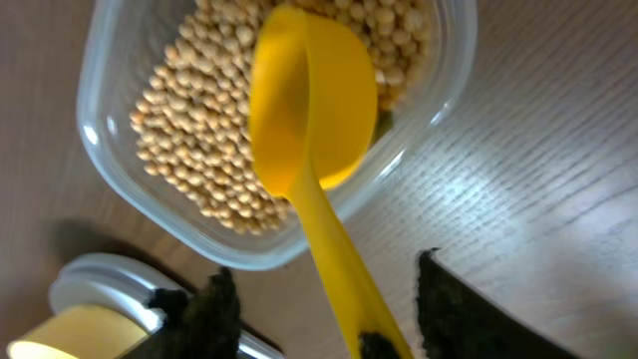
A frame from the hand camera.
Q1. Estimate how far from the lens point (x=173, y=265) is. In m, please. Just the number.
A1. 0.296

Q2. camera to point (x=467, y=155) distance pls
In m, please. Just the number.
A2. 0.183

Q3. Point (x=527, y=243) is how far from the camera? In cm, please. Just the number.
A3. 20.2

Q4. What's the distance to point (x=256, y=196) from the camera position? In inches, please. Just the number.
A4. 6.5

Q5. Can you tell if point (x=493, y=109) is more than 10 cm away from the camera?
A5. Yep

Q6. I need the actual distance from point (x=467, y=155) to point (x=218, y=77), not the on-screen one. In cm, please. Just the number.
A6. 13.9

